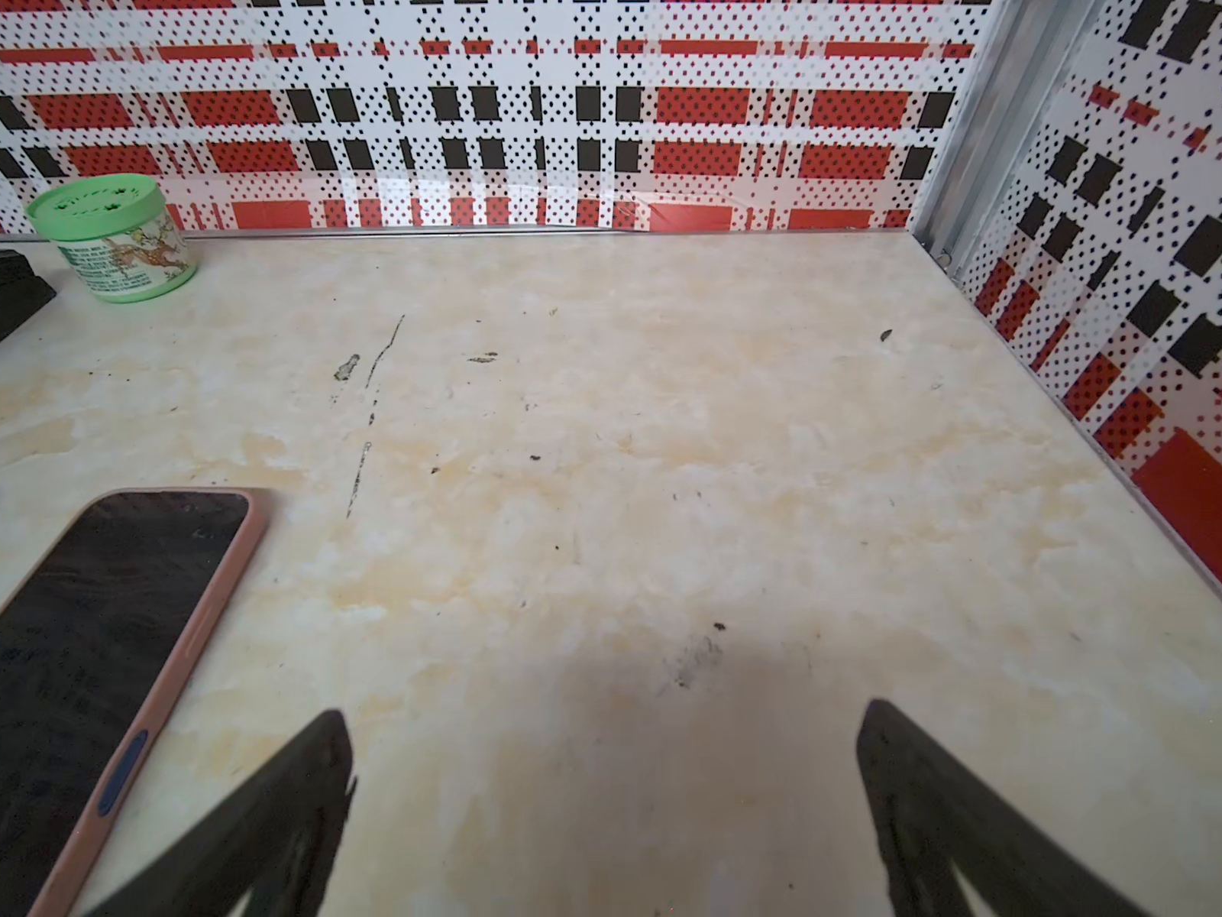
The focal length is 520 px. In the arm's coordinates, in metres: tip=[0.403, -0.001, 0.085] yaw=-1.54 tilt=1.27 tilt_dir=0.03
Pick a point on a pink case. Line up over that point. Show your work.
Pink case: at (205, 604)
Going straight down, the gripper lands at: (592, 839)
Gap right in the image ≈ -0.137 m
Gap up in the image ≈ 0.063 m
Image right, in the arm's axes = (cos(yaw), sin(yaw)) = (cos(-1.54), sin(-1.54)) = (0.031, -1.000)
Image up, in the arm's axes = (-sin(yaw), cos(yaw)) = (1.000, 0.031)
Move = gap right × image right + gap up × image up = -0.137 × (0.031, -1.000) + 0.063 × (1.000, 0.031) = (0.059, 0.139) m
Goal = tip + move = (0.403, -0.001) + (0.059, 0.139) = (0.462, 0.138) m
Length of the move = √(0.059² + 0.139²) = 0.151 m
Lined up before moving (within 0.02 m)? 0.151 ≥ 0.02, so no
